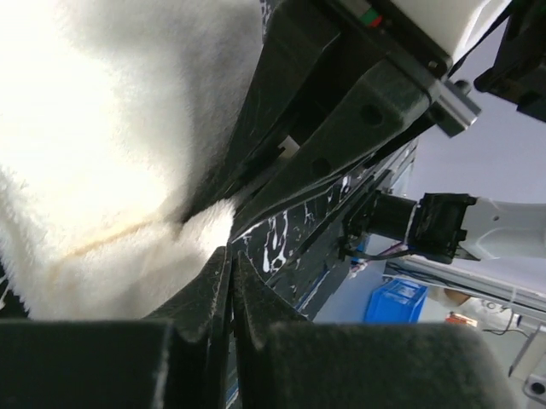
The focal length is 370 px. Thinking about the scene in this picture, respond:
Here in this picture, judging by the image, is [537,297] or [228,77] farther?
[537,297]

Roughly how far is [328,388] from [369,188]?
0.539 meters

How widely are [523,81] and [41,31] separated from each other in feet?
0.657

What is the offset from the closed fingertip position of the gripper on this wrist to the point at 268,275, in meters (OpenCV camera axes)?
(0.013, 0.041, 0.172)

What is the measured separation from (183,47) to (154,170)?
0.054 m

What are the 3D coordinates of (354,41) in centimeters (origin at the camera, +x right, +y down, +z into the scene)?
(2.6, -5.4, 12.4)

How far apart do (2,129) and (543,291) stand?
0.927 m

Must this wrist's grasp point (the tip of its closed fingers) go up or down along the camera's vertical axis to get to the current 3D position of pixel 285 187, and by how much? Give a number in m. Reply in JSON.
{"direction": "up", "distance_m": 0.028}

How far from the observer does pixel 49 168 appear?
11.4cm

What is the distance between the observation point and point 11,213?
0.107 m

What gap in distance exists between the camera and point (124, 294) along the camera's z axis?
145 millimetres

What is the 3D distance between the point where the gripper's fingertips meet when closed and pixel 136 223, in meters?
0.043

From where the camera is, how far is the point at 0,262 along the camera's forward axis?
119mm

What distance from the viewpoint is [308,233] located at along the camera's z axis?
0.380 m

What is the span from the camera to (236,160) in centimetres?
16.5

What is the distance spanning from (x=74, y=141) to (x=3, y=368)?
109 mm

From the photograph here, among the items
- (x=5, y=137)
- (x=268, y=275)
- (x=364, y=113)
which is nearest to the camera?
(x=5, y=137)

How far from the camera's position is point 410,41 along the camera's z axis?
124mm

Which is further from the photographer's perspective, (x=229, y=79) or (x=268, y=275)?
(x=268, y=275)

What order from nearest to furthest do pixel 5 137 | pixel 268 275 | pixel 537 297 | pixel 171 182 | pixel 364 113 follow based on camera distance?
pixel 5 137
pixel 364 113
pixel 171 182
pixel 268 275
pixel 537 297

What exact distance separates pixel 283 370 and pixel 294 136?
15.9cm

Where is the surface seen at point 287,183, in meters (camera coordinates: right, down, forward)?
(0.006, -0.009, 0.159)

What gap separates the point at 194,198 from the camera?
7.21 inches

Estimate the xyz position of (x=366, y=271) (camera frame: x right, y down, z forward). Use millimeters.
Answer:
(168, 122, 689)

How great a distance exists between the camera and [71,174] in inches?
4.80

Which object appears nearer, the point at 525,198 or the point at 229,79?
the point at 229,79

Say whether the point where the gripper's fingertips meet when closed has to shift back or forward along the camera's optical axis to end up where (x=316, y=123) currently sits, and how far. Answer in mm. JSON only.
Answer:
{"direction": "forward", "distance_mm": 22}
